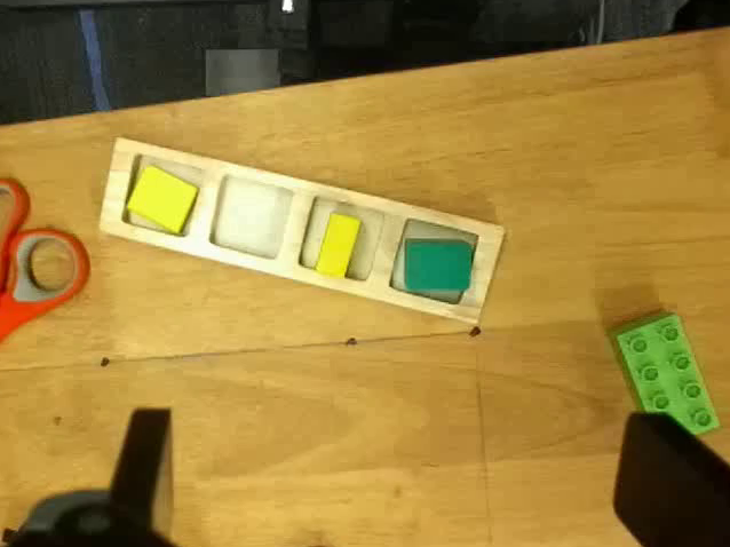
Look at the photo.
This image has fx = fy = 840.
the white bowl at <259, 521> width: not in this picture
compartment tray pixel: <293, 250>
